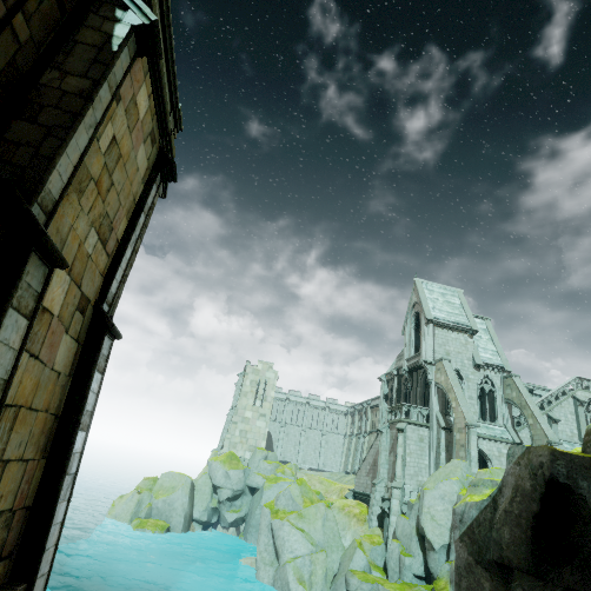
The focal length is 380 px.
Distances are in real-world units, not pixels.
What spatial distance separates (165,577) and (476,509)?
3497 centimetres

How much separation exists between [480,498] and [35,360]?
33.8 feet

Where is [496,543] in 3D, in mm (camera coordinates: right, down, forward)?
(4274, 5286, 8029)

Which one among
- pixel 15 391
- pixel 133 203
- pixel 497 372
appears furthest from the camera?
pixel 497 372

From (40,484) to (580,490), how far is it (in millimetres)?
9873

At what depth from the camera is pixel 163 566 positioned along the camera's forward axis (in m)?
34.3

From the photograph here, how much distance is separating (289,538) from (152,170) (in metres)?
28.6

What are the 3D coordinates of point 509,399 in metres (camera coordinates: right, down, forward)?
(19.37, 9.47, 34.23)

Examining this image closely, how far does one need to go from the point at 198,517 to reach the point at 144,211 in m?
44.2

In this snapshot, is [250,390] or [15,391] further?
[250,390]

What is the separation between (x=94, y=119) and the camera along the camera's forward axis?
6193 millimetres

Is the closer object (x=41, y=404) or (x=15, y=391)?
(x=15, y=391)

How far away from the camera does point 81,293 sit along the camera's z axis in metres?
7.44

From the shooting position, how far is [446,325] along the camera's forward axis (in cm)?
3645

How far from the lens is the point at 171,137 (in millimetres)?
10206

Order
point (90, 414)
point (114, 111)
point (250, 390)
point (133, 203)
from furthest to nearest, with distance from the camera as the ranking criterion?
point (250, 390) → point (133, 203) → point (90, 414) → point (114, 111)

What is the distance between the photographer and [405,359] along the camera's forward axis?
126 feet

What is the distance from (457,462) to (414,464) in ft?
18.5

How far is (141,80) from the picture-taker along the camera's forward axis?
8.06 m

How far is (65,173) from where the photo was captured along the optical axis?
5.71 meters

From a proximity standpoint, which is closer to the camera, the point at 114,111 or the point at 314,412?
the point at 114,111

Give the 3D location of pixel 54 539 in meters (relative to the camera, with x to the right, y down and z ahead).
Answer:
(-4.47, 4.54, 6.96)

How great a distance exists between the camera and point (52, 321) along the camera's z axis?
6.40m
